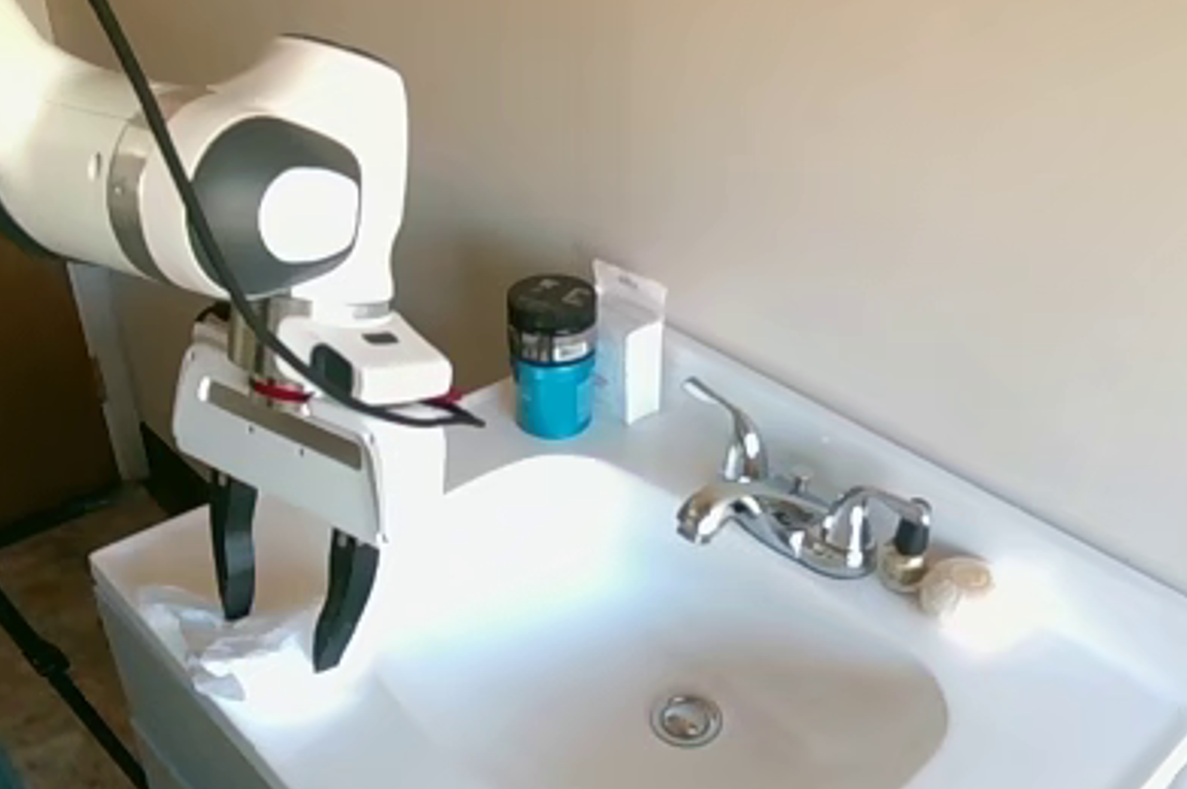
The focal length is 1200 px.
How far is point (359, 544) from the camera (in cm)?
66.7
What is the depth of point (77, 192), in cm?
54.8
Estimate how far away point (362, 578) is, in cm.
68.8
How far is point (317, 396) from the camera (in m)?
0.639
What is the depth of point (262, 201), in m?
0.539
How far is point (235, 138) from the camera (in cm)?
53.0
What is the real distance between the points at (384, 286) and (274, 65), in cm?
12.9
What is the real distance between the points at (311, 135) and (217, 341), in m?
0.191
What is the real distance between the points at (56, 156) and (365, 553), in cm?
25.8
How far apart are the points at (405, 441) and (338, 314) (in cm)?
7.8
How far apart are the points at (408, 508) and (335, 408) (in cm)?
6.5
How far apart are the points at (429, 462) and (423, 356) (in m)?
0.058
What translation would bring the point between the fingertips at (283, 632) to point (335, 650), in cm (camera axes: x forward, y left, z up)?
-3.0, -3.9, -0.6
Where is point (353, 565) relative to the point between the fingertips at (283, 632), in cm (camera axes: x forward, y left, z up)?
-5.4, -5.6, 4.6
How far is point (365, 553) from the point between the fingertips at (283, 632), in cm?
9.5
